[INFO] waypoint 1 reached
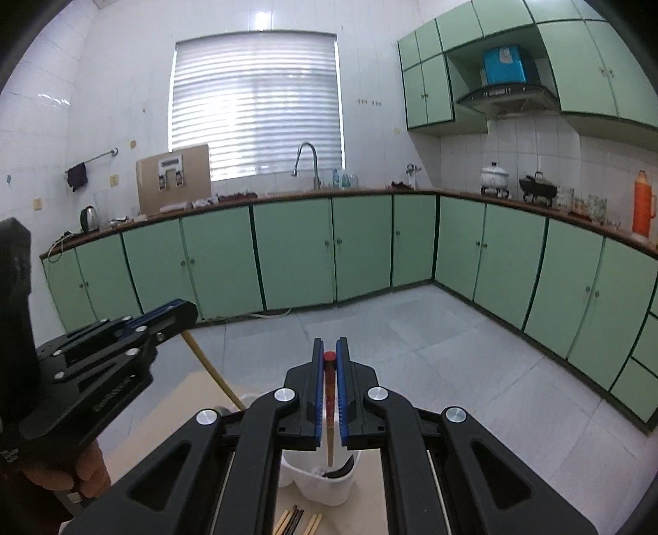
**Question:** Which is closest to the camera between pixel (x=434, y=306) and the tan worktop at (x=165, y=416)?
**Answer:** the tan worktop at (x=165, y=416)

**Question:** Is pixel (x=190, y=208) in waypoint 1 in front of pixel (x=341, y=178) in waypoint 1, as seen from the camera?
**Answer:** yes

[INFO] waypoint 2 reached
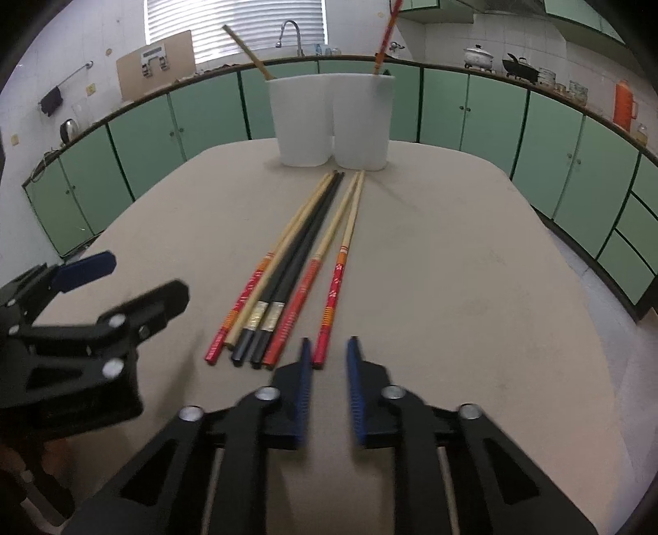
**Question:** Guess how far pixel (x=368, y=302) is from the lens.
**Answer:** approx. 0.15 metres

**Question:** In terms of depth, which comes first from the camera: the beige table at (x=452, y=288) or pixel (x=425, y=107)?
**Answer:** the beige table at (x=452, y=288)

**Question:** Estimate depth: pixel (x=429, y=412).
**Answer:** approx. 0.07 metres

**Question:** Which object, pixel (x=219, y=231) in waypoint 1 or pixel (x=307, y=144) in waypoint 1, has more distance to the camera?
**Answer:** pixel (x=307, y=144) in waypoint 1

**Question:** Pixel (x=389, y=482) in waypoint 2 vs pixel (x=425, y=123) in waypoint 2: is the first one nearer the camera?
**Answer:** yes

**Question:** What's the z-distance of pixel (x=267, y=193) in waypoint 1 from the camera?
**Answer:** approx. 1.88 metres

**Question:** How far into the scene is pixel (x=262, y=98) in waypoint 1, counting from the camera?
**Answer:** approx. 1.58 metres

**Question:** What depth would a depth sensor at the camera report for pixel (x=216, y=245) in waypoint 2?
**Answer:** approx. 0.20 metres

